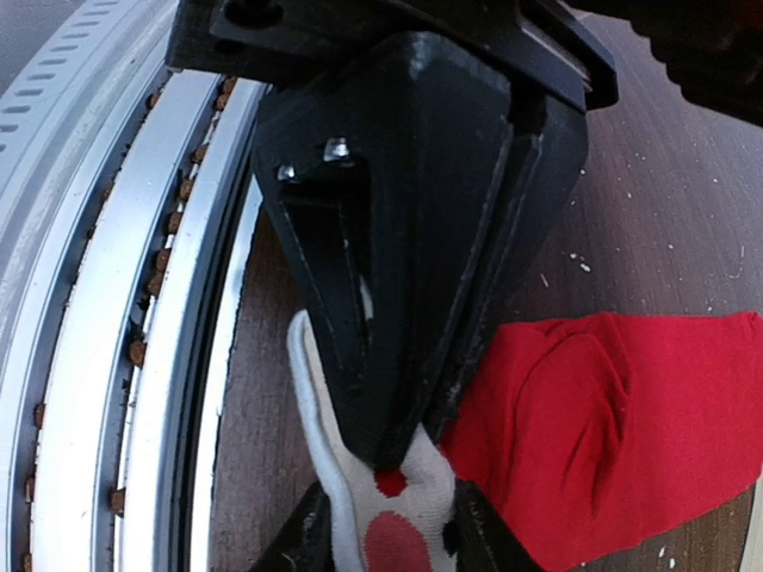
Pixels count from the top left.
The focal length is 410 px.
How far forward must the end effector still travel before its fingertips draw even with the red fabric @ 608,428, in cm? 1.9 cm
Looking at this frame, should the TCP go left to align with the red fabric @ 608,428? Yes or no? No
